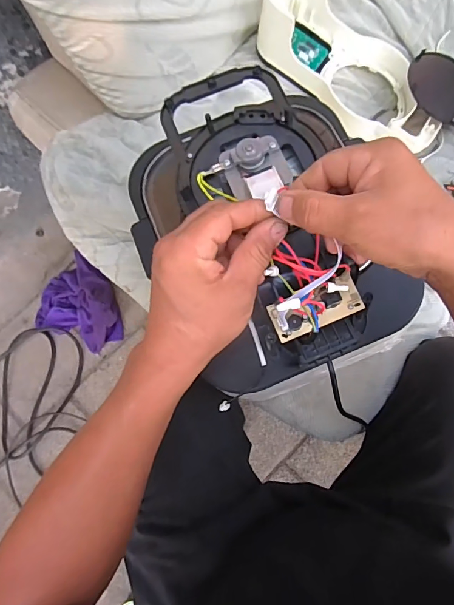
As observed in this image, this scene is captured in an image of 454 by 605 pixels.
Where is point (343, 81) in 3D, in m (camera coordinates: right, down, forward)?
(0.213, -0.382, 0.715)

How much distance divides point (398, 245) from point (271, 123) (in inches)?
10.07

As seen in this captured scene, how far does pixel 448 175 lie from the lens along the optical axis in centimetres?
64.4

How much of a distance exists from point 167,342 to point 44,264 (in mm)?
946

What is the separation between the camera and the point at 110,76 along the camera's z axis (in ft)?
2.045

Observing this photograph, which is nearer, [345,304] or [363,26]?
[345,304]

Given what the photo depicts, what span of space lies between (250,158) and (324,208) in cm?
14.9

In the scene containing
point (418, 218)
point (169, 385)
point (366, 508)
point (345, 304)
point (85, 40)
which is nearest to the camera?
point (418, 218)

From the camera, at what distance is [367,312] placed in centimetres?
41.6

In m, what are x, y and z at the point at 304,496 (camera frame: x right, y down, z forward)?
(0.106, 0.261, 0.502)

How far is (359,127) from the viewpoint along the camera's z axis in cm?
65.2

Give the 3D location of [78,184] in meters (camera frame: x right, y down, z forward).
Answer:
(-0.204, -0.163, 0.643)

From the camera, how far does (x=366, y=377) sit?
522mm

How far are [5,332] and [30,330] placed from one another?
7.6 centimetres

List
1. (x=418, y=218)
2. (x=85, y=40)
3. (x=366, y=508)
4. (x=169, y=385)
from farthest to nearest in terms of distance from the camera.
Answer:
1. (x=85, y=40)
2. (x=366, y=508)
3. (x=169, y=385)
4. (x=418, y=218)

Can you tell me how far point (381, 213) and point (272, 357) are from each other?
0.212 m

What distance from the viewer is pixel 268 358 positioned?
42.3cm

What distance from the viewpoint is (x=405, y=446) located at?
46.4 cm

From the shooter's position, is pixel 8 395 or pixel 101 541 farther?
pixel 8 395

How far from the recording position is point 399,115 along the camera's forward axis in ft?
2.298

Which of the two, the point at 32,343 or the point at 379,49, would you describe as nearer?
the point at 379,49

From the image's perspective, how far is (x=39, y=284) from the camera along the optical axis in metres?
1.137

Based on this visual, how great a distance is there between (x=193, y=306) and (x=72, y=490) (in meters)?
0.168
